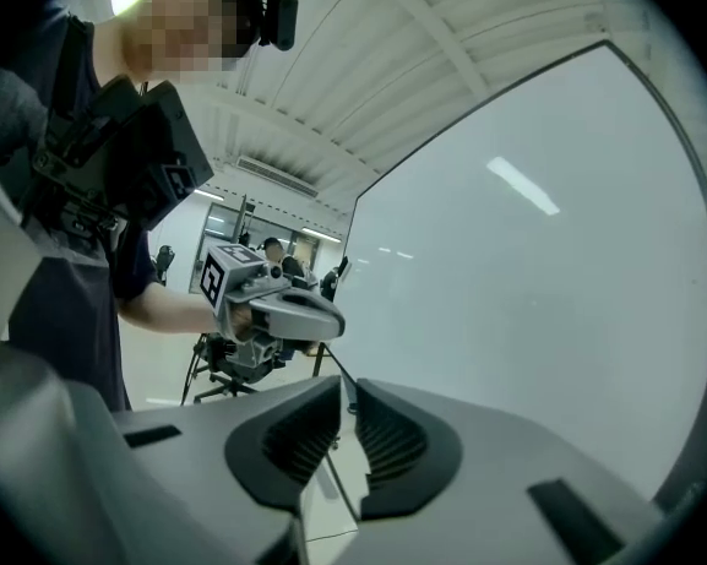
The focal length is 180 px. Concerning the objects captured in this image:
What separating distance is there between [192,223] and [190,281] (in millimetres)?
1431

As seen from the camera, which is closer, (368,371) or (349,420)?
(368,371)

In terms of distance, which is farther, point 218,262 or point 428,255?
point 428,255

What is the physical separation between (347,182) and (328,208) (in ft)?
4.220

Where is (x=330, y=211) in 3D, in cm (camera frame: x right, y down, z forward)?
(-54.2, -167.7, 415.8)

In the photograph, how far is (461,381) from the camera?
0.298m

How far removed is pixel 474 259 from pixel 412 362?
0.276 meters

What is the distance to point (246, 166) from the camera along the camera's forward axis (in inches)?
89.11

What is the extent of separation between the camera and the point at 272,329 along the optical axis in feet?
0.605

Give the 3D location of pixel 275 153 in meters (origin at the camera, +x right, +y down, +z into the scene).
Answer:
(-1.192, -1.987, 2.360)

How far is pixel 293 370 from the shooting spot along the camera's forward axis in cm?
215.5

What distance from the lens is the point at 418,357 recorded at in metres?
0.411

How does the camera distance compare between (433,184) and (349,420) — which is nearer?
(433,184)

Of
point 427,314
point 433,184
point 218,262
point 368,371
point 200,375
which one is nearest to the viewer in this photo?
point 218,262

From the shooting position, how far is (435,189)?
473 millimetres

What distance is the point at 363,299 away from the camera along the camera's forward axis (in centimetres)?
73.0

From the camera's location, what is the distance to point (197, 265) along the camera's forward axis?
11.874 ft

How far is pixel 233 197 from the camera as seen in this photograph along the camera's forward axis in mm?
3723

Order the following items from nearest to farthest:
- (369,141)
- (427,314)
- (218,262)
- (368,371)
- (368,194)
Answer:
(218,262) → (427,314) → (368,371) → (368,194) → (369,141)

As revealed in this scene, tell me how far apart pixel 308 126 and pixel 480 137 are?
2268 millimetres

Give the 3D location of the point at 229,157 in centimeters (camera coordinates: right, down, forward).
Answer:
(-213.1, -218.0, 245.2)

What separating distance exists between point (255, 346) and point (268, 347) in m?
0.018

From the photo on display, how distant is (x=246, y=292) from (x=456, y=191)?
0.495 meters
